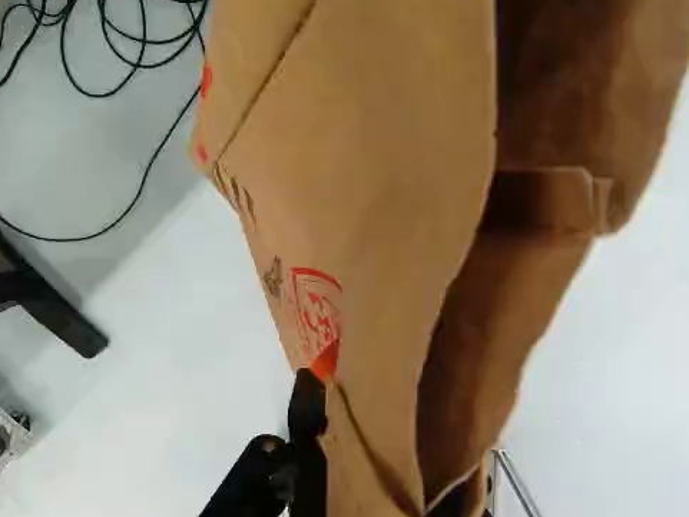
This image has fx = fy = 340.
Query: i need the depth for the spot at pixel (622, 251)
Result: 742 mm
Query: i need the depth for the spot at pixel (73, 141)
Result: 779 mm
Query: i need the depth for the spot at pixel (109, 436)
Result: 876 mm
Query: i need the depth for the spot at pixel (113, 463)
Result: 888 mm
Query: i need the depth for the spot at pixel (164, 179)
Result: 779 mm
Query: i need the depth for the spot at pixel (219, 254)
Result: 794 mm
